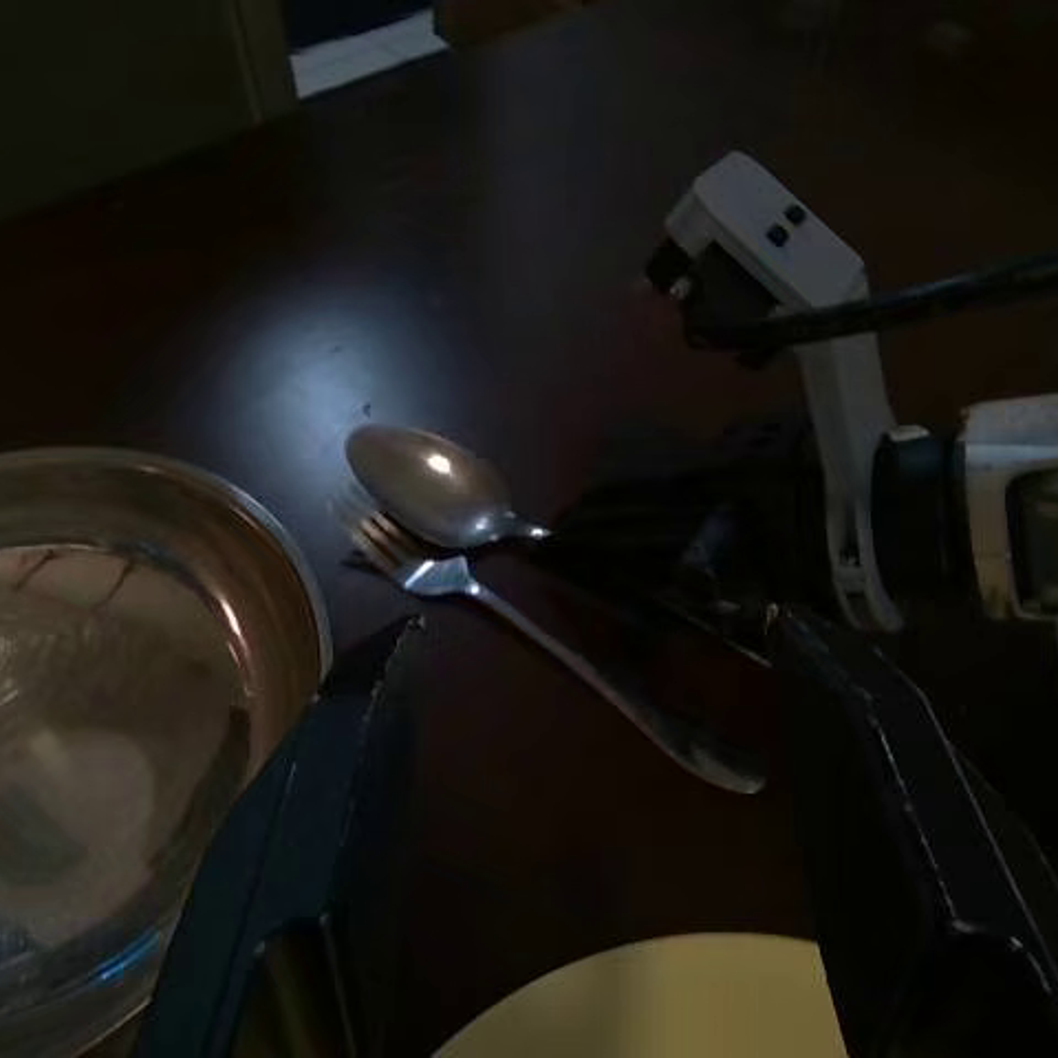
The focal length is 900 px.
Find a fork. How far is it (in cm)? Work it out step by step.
Location: (426, 574)
Edge pixels: (335, 510), (764, 784)
Size in the image = √((764 − 335)² + (784 − 510)²) = 509 px
True size ≈ 17.1 cm
Distance = focal length × true size ÷ size in the image = 900 × 17.1 ÷ 509 = 30.2 cm
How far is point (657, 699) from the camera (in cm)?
27.5
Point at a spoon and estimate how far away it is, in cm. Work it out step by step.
Location: (450, 497)
Edge pixels: (416, 534), (471, 451)
Size in the image = √((471 − 416)² + (534 − 451)²) = 100 px
True size ≈ 3.7 cm
Distance = focal length × true size ÷ size in the image = 900 × 3.7 ÷ 100 = 33.3 cm
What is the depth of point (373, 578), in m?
0.307
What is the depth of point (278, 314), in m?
0.400
